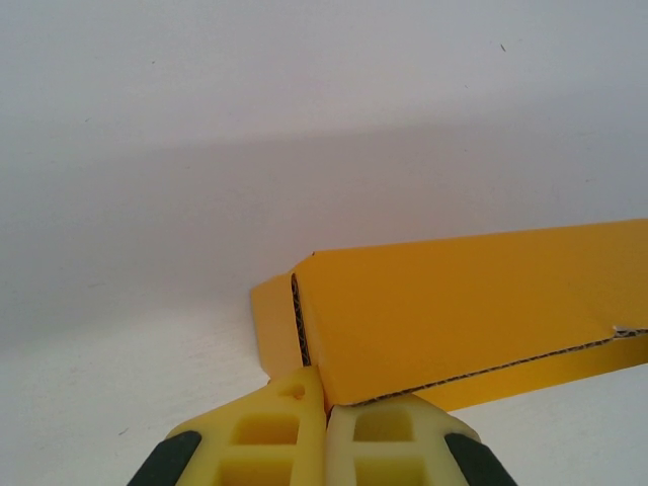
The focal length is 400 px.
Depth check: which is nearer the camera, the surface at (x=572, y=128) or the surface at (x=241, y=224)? The surface at (x=241, y=224) is closer.
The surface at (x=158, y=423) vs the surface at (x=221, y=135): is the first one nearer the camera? Yes.
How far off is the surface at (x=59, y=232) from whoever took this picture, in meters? I'd estimate 0.176 m.
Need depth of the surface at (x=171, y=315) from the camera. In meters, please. Maybe 0.182 m.
